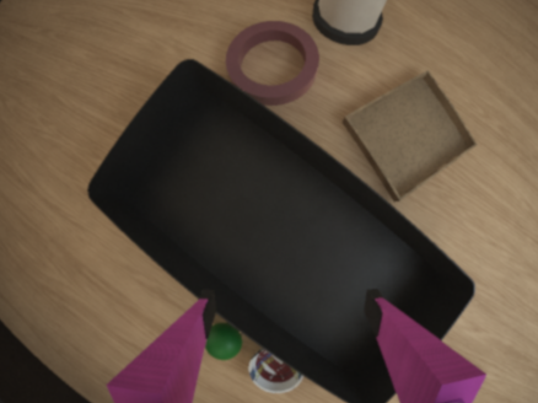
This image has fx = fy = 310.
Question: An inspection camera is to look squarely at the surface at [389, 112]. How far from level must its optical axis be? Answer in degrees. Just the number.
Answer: 90

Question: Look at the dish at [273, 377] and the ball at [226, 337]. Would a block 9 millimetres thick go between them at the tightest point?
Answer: Yes

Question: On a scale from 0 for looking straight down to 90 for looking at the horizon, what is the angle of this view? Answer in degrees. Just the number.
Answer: 5

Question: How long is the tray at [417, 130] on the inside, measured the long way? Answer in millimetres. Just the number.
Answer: 125

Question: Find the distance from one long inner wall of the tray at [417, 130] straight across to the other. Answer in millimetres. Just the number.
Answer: 103

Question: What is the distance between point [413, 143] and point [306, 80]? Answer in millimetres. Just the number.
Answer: 143

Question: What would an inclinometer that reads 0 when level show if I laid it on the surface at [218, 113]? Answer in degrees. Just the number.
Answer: 0

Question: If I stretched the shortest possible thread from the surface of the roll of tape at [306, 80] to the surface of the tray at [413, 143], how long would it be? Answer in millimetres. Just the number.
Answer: 54

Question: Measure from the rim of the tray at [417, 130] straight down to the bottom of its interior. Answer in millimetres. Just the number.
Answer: 17

